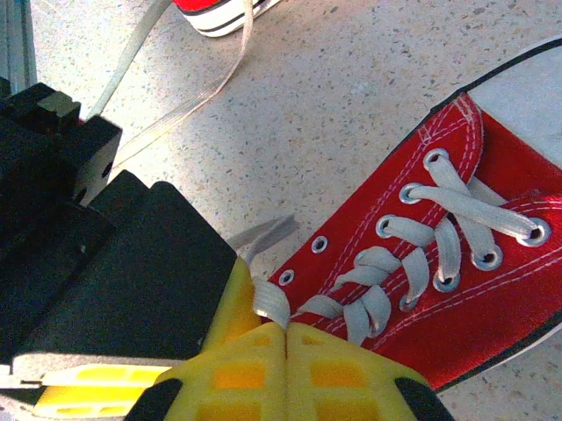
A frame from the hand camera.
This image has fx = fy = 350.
Suppose the smooth white rubber toe cap near column 528, row 84 is slid to the right in the camera's view while the gripper stays still. Relative to the gripper, is the smooth white rubber toe cap near column 528, row 84 moving toward it or away from it?
A: toward it
B: away from it
Answer: B
For the shoes near column 457, row 263 to switch to the other side of the gripper, must it move right or left in the camera's view?
A: left
B: right
Answer: A
Would the shoes near column 457, row 263 be in the half of this photo touching the neighbouring image if the neighbour went on the left?
A: no
B: yes
Answer: A
If you swept your eyes down from the top edge of the picture, which of the smooth white rubber toe cap near column 528, row 84 or the shoes near column 457, row 263 would you come to first?
A: the shoes
B: the smooth white rubber toe cap
Answer: B
